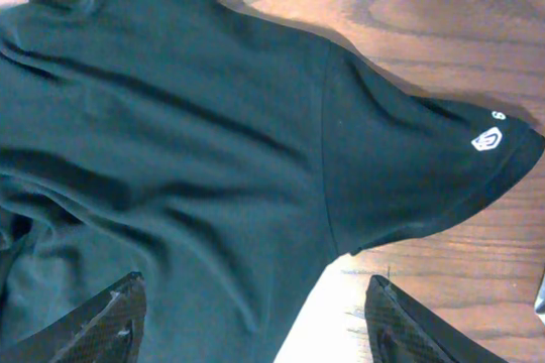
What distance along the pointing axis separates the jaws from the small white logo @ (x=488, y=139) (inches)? Close to 6.1 inches.
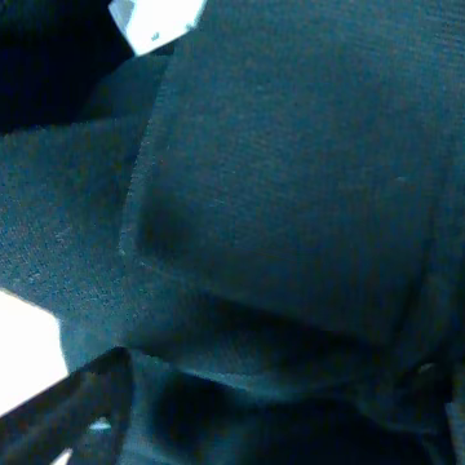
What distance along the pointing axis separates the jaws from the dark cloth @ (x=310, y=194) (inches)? Close to 0.4 inches.
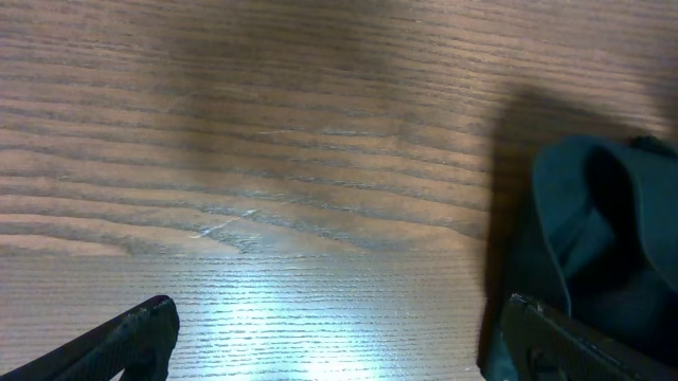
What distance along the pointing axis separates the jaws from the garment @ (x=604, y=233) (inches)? Close to 4.7 inches.
